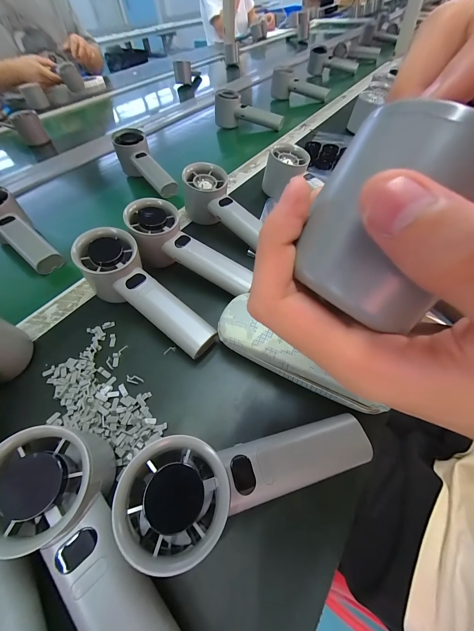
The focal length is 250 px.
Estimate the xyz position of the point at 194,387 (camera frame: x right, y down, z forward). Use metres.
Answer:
(-0.038, 0.065, 0.227)

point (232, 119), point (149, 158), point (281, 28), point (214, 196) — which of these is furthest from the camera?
point (281, 28)

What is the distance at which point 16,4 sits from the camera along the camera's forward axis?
3.028 feet

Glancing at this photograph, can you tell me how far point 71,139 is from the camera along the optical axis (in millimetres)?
848

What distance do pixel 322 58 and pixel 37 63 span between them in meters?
0.899

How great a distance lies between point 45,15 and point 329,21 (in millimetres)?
1540

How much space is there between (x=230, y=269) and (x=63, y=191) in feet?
1.566

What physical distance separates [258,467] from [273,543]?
5.9 centimetres

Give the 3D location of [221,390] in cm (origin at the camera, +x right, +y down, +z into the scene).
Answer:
(-1.4, 6.7, 22.5)

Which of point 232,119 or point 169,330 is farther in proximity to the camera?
point 232,119

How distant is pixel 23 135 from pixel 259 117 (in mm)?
554

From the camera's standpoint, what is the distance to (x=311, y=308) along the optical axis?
84 millimetres

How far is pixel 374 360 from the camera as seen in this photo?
0.253ft

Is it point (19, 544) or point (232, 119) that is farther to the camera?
point (232, 119)

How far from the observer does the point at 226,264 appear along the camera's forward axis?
272 mm

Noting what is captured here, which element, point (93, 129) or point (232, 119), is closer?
point (232, 119)

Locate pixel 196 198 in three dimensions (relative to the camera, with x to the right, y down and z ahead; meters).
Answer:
(-0.050, -0.145, 0.313)

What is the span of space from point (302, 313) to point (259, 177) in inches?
16.54

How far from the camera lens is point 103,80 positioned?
3.346 feet

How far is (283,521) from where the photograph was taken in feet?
0.557

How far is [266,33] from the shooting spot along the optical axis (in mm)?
1448

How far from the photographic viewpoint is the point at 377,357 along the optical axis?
77 millimetres

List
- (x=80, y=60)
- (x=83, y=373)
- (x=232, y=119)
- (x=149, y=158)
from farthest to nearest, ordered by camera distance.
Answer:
(x=80, y=60)
(x=232, y=119)
(x=149, y=158)
(x=83, y=373)
